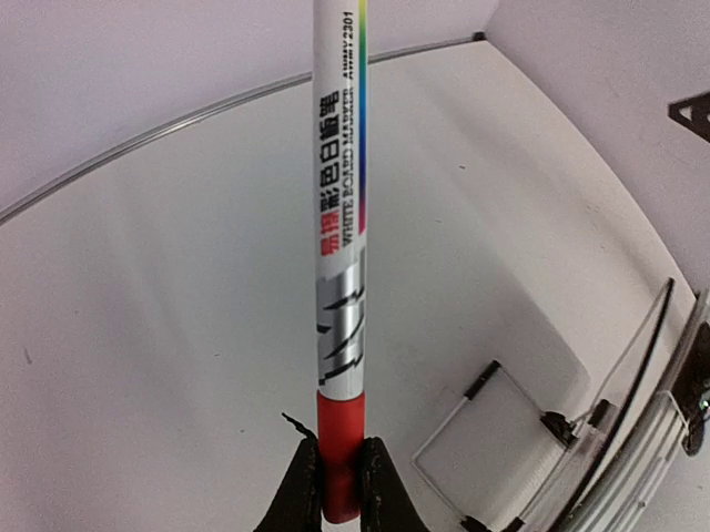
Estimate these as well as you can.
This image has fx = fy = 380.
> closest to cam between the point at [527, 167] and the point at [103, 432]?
the point at [103, 432]
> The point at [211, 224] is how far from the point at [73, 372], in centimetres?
~22.8 cm
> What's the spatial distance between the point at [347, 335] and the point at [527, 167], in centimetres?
~57.4 cm
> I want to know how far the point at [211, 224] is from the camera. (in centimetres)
~40.9 cm
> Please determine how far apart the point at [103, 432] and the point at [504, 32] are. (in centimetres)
~99.4 cm
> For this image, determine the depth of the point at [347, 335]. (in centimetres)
~7.9 cm
